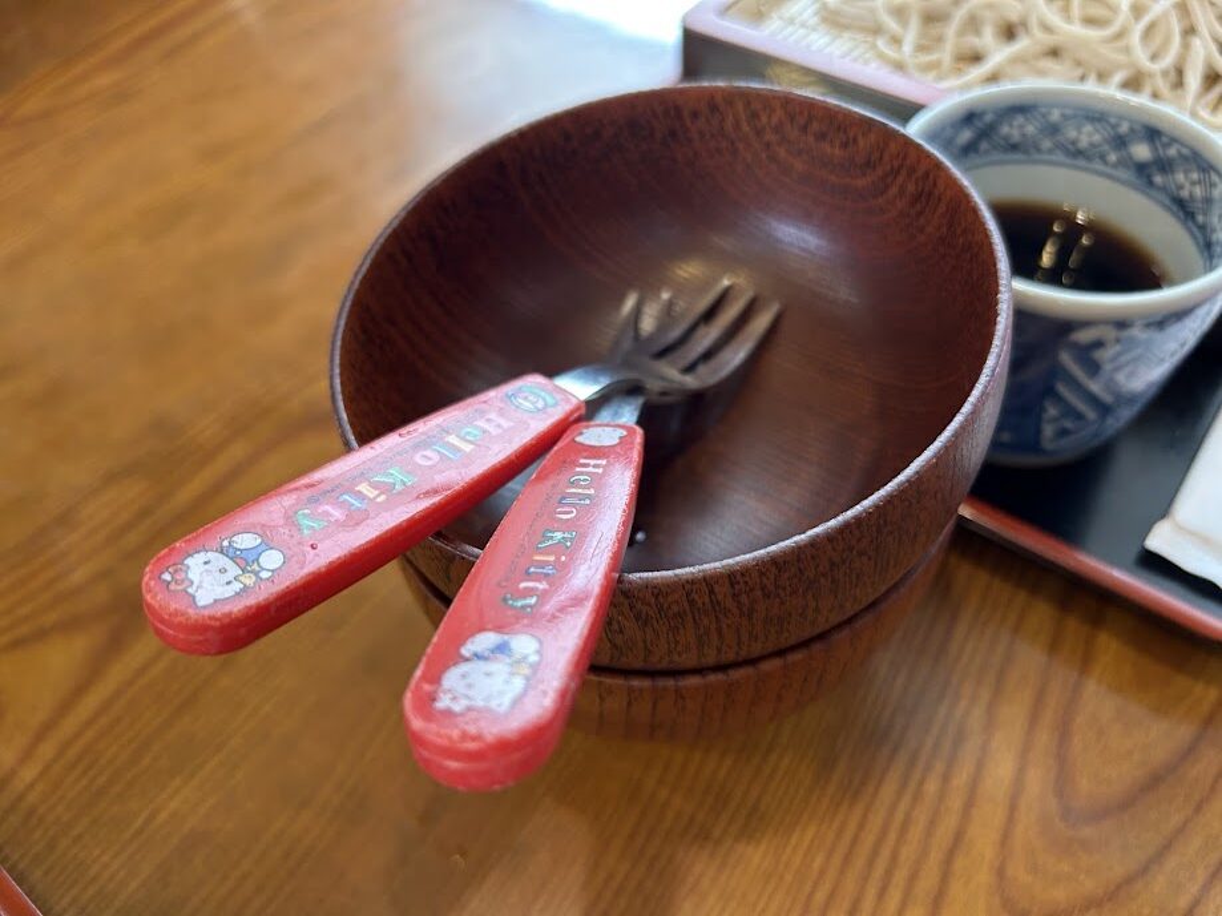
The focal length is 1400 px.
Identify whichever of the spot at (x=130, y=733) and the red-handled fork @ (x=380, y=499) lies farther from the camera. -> The spot at (x=130, y=733).
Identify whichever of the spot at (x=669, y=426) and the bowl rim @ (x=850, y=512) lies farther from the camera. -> The spot at (x=669, y=426).
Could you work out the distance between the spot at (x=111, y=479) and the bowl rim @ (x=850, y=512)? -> 18.2 cm.
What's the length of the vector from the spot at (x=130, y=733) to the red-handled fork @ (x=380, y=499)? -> 9.6 cm.
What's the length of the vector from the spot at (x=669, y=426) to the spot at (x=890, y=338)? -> 5.3 cm.
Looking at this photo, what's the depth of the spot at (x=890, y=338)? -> 31.1 cm.
